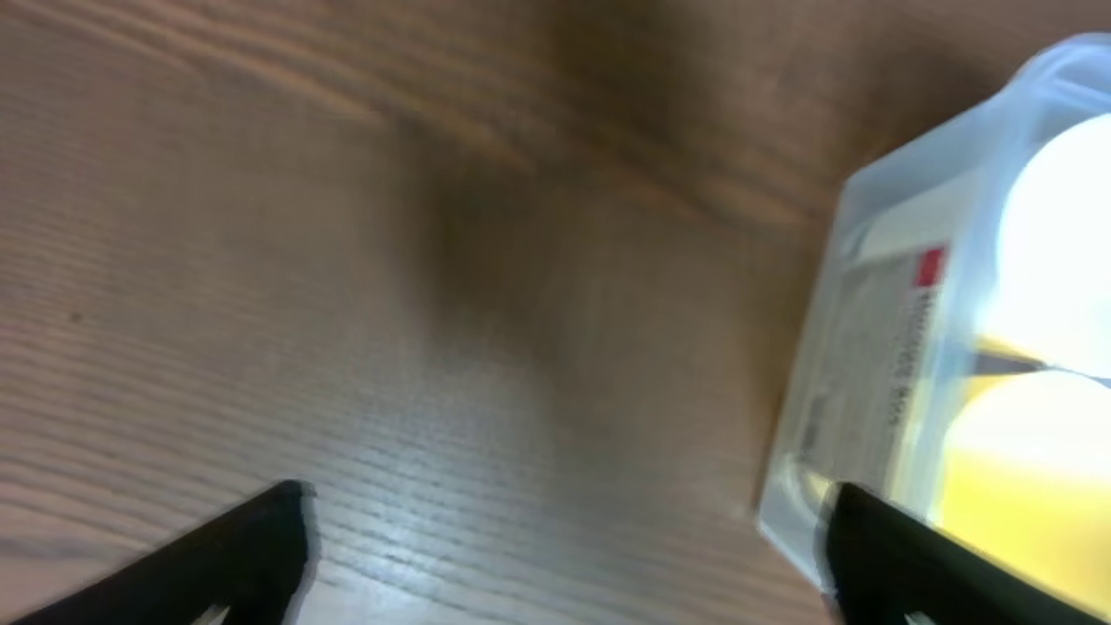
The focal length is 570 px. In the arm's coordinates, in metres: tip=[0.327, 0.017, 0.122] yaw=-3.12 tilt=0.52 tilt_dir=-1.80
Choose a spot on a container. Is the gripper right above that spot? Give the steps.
Container: pixel (896, 337)
Spot straight below the gripper: (512, 410)
Error right in the picture ≈ 0.111 m
Error up in the picture ≈ 0.030 m
Picture right, in the arm's axes = (cos(yaw), sin(yaw)) = (cos(-3.12), sin(-3.12)) = (-1.000, -0.022)
Picture up, in the arm's axes = (-sin(yaw), cos(yaw)) = (0.022, -1.000)
Move = error right * picture right + error up * picture up = 0.111 * (-1.000, -0.022) + 0.030 * (0.022, -1.000) = (-0.110, -0.032) m
New position = tip + move = (0.327, 0.017) + (-0.110, -0.032) = (0.217, -0.015) m
Distance to move = sqrt((-0.110)^2 + (-0.032)^2) = 0.115 m
Lined up (within 0.02 m)? 0.115 >= 0.02, so no
